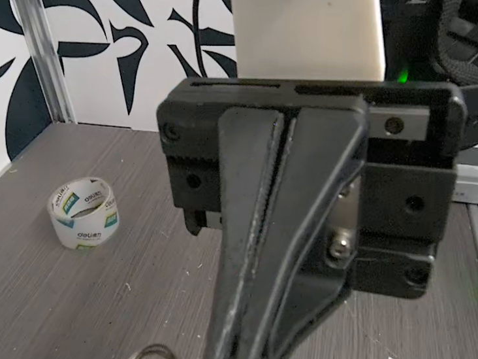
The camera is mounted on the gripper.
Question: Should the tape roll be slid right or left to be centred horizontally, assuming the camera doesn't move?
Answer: right

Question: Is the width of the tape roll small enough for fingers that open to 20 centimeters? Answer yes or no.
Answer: yes

